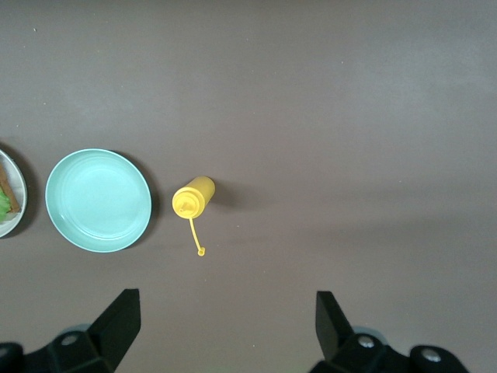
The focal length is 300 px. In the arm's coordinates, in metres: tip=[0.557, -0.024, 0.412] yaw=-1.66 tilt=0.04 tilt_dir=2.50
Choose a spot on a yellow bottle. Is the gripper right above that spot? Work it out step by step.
Yellow bottle: pixel (190, 200)
Where the gripper would land: (247, 186)
Error right in the image ≈ -0.077 m
Error up in the image ≈ 0.004 m
Image right, in the arm's axes = (cos(yaw), sin(yaw)) = (cos(-1.66), sin(-1.66)) = (-0.089, -0.996)
Image up, in the arm's axes = (-sin(yaw), cos(yaw)) = (0.996, -0.089)
Move = error right · image right + error up · image up = -0.077 · (-0.089, -0.996) + 0.004 · (0.996, -0.089) = (0.011, 0.076) m
Target = tip + move = (0.557, -0.024) + (0.011, 0.076) = (0.568, 0.052) m
Distance to move = √(0.011² + 0.076²) = 0.077 m
Lined up (within 0.02 m)? 0.077 ≥ 0.02, so no
